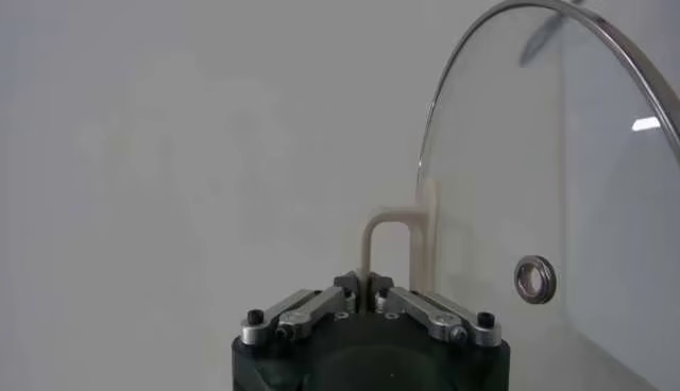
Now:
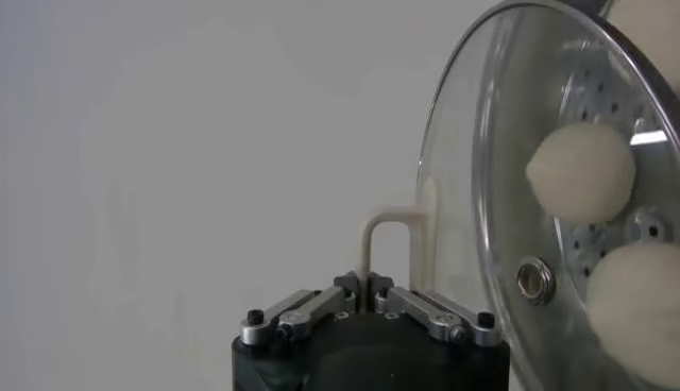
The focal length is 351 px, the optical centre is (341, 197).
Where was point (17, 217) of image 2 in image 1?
out of view
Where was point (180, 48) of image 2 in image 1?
out of view
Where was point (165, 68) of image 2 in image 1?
out of view
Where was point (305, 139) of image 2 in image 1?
out of view
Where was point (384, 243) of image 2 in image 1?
[377, 56]
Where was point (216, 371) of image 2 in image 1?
[202, 213]
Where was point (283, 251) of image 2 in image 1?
[267, 72]
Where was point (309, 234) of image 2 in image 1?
[295, 51]
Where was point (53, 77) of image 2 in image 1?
out of view
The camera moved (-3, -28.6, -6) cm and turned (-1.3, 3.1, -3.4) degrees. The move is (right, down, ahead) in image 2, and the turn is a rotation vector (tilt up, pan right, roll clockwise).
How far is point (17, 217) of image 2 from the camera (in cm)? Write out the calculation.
In image 1: out of view, so can't triangulate
Estimated depth ≈ 56.2 cm
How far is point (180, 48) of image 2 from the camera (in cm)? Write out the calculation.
In image 1: out of view, so can't triangulate
Estimated depth ≈ 53.9 cm
